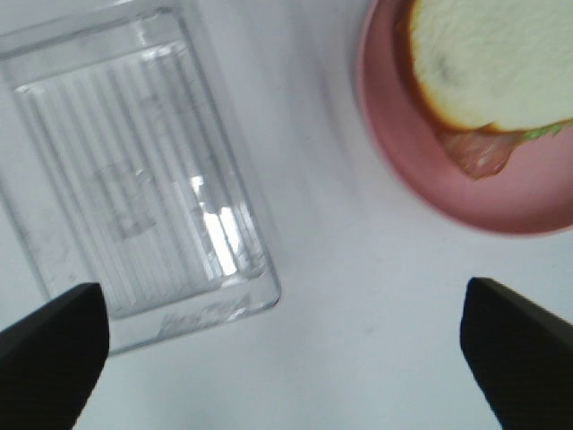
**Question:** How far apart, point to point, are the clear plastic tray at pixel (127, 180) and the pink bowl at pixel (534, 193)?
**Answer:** Straight line: 28.2 cm.

